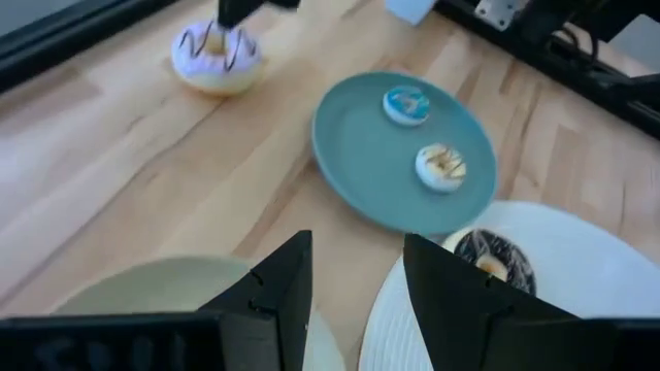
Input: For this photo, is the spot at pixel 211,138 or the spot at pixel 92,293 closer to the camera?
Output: The spot at pixel 92,293
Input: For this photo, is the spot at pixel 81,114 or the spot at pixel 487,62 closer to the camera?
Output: The spot at pixel 81,114
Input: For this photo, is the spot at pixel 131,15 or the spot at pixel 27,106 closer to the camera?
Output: The spot at pixel 27,106
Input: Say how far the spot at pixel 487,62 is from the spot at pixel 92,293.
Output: 504 mm
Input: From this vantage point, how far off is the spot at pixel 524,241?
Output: 325 mm
